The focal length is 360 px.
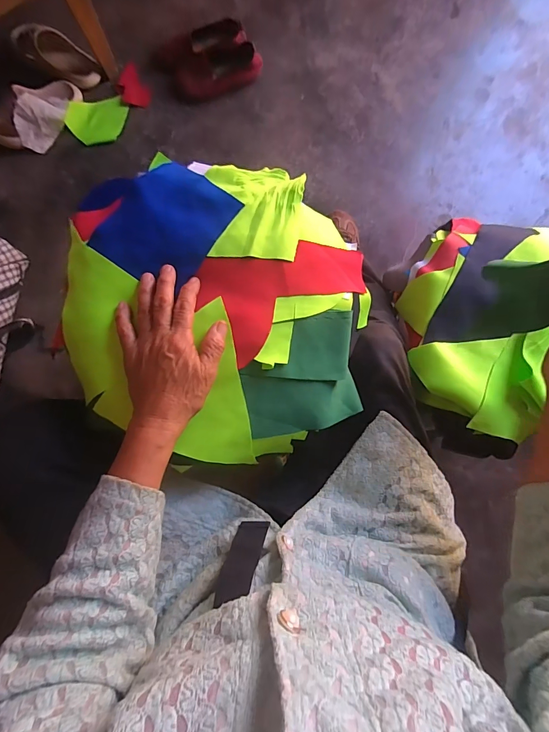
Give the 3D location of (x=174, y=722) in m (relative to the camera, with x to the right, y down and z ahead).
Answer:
(-0.056, 0.198, 0.199)

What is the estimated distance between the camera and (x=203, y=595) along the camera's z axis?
1.104 feet

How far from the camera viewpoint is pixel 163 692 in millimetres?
210

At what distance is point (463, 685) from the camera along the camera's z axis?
0.762 feet

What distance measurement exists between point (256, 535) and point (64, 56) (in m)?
1.138

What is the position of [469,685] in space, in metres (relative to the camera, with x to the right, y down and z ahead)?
(0.128, 0.209, 0.233)

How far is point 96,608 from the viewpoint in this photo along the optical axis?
0.281m

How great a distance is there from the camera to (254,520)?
1.313ft

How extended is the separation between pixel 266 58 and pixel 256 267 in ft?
2.826

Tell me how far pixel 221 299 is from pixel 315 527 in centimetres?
27.1

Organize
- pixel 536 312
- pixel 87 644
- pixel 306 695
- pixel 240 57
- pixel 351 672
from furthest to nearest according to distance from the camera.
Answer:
1. pixel 240 57
2. pixel 536 312
3. pixel 87 644
4. pixel 351 672
5. pixel 306 695

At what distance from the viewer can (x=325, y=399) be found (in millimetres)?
410

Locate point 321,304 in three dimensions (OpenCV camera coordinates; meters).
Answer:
(0.054, -0.069, 0.403)

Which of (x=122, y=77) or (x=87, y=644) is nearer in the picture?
(x=87, y=644)

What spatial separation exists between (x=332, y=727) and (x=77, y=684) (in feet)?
0.607

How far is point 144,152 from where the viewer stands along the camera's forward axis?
2.892ft

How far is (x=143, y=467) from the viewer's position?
12.62 inches

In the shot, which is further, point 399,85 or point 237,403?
point 399,85

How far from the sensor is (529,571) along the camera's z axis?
32.6cm

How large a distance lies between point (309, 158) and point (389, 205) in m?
0.237

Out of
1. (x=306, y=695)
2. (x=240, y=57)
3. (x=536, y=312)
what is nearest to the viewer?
(x=306, y=695)

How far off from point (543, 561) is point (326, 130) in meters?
0.986

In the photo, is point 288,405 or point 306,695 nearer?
point 306,695
